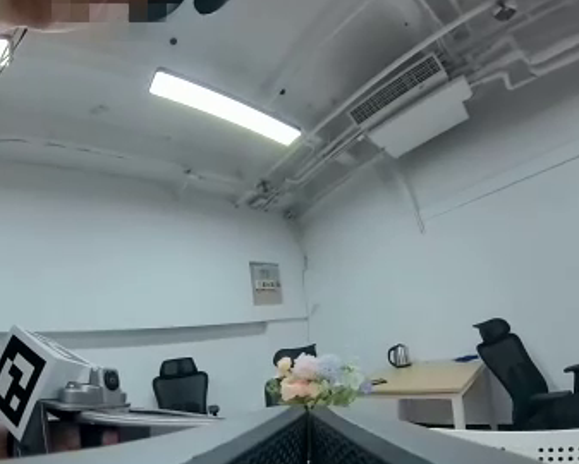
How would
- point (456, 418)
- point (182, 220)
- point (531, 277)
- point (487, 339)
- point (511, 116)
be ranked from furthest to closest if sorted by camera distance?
1. point (182, 220)
2. point (511, 116)
3. point (531, 277)
4. point (487, 339)
5. point (456, 418)

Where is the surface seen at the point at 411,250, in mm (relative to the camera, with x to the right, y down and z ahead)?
(1272, 164, 2546)

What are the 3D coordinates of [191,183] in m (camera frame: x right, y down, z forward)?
(-1.153, -0.595, 3.042)

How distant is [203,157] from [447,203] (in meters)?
2.613

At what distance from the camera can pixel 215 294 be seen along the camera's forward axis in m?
2.783

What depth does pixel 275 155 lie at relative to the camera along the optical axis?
314.9cm

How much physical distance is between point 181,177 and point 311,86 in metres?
1.694

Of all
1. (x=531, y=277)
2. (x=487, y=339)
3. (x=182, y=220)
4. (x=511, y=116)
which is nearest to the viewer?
(x=487, y=339)

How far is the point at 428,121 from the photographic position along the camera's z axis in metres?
2.160

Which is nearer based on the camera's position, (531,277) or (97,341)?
(531,277)

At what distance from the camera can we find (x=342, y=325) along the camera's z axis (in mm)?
3026

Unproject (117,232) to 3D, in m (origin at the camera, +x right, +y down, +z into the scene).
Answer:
(-1.708, -0.039, 2.390)

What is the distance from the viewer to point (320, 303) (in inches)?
132.94

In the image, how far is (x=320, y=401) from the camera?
554mm

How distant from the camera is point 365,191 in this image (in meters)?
3.135

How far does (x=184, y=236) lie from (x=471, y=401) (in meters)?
3.357

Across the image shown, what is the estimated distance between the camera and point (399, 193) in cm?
277.0

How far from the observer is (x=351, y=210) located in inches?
127.83

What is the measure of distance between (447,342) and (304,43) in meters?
2.940

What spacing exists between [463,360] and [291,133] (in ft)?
7.984

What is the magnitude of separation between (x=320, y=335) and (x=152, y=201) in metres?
2.635

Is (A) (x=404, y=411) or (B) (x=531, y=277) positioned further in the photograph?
(A) (x=404, y=411)

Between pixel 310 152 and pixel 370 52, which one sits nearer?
pixel 370 52
